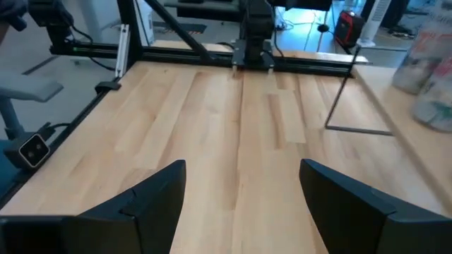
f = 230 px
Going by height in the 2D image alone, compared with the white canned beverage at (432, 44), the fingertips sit lower.
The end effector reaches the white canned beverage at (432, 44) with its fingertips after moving 260 mm to the right, 54 mm up and 221 mm forward.
